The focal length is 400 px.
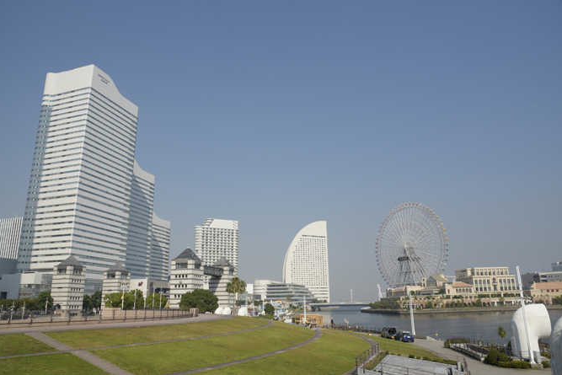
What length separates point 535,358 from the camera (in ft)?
144

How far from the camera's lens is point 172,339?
44487 millimetres

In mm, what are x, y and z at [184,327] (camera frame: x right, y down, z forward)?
(-12962, 18968, 53264)

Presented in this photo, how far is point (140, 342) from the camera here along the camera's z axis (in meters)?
41.0

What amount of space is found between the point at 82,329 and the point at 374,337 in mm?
50063

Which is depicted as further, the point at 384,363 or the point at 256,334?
the point at 256,334

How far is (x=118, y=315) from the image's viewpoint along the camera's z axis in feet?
186

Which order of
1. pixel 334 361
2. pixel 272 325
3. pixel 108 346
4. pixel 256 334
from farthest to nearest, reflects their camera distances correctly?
pixel 272 325 > pixel 256 334 > pixel 334 361 > pixel 108 346

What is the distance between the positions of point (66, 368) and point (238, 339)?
22936mm

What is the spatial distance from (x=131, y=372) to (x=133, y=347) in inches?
286

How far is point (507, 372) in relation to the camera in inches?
1556

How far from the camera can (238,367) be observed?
35591 millimetres

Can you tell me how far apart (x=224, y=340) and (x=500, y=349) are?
115 feet

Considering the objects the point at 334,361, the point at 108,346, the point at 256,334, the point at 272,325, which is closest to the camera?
the point at 108,346

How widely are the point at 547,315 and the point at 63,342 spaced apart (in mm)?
51791

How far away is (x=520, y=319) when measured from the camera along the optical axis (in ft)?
153

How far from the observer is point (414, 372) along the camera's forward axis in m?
35.2

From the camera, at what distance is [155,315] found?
61505mm

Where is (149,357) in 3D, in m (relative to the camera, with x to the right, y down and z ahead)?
(-11.84, 15.40, 35.55)

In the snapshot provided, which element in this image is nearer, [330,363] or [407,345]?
[330,363]

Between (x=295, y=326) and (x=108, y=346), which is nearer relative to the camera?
(x=108, y=346)

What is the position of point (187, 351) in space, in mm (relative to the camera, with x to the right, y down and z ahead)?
(-9307, 16418, 39272)

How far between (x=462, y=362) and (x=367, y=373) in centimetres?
1453
